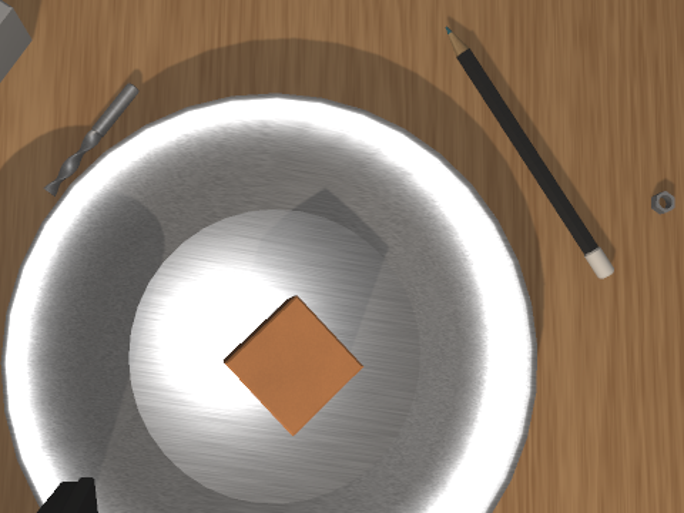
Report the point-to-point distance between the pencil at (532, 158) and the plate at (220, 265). About 158 millimeters.
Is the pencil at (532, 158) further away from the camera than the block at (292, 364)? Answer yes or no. Yes.
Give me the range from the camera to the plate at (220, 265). About 339 millimeters.
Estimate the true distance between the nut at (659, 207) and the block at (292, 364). About 204 millimeters.
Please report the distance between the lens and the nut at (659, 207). About 378 millimeters.
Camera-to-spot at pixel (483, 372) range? About 345 millimeters.
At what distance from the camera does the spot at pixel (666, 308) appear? About 379 millimeters.
